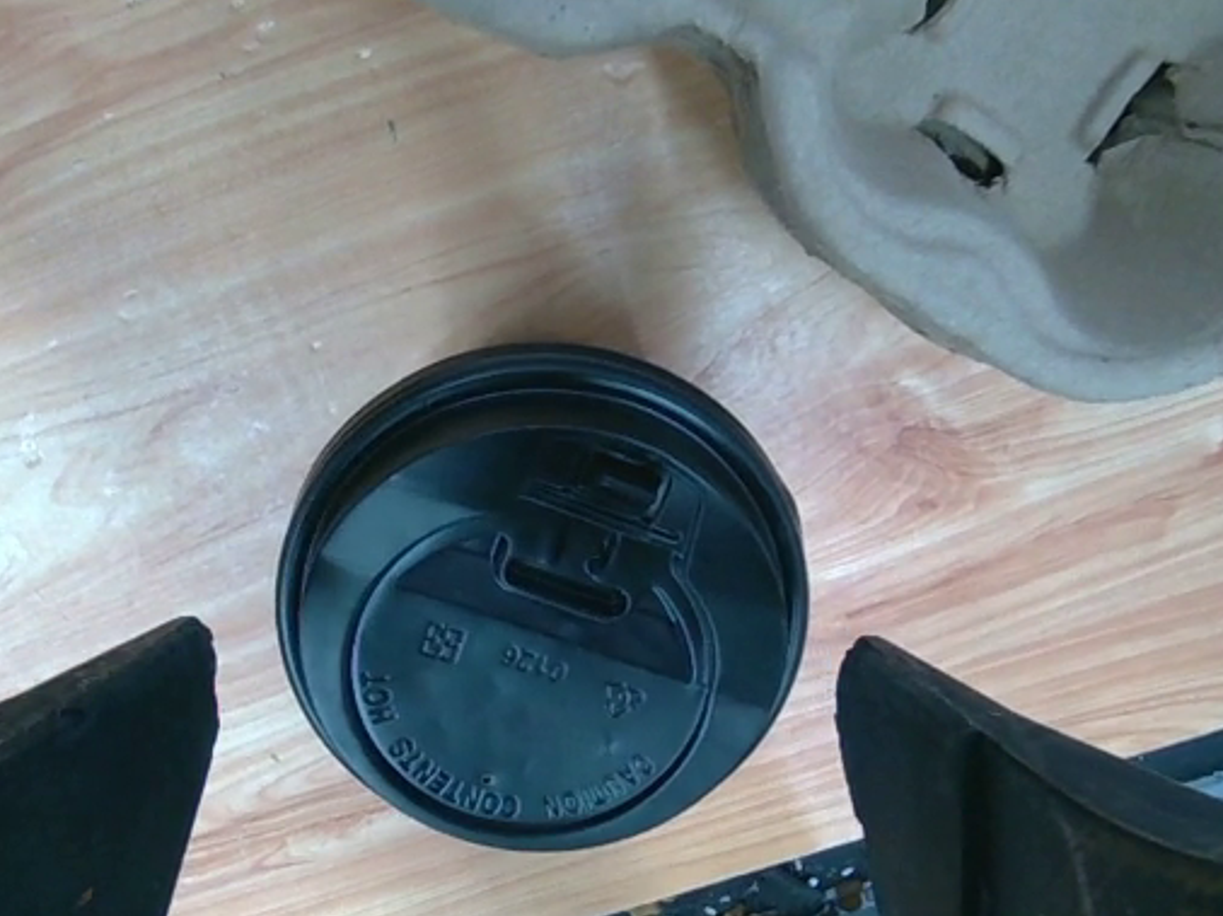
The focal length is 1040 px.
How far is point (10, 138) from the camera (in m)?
0.233
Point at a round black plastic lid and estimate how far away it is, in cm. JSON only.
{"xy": [542, 598], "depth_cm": 16.5}
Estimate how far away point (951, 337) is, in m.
0.177
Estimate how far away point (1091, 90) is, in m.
0.196
